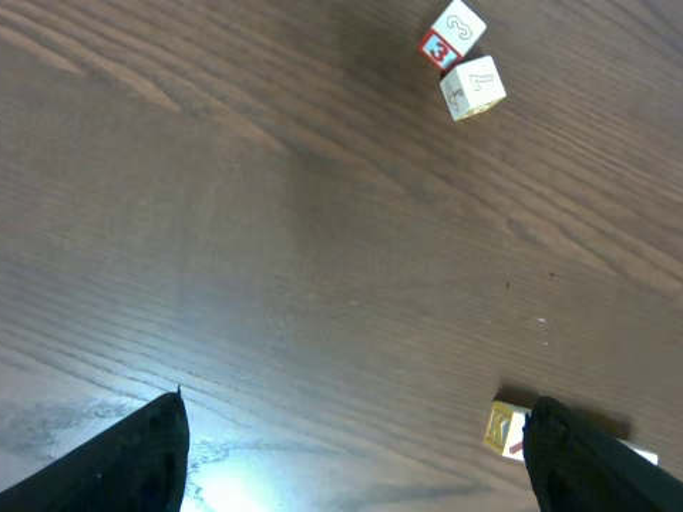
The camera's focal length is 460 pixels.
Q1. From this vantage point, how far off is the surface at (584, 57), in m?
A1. 0.358 metres or so.

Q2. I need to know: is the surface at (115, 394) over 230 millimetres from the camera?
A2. yes

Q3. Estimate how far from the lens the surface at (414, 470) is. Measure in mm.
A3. The depth is 319 millimetres.

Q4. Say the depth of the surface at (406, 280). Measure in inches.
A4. Estimated at 12.8 inches.

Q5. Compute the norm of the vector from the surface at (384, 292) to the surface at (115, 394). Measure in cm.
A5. The distance is about 18.2 centimetres.

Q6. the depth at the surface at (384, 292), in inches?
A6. Close to 12.6 inches.

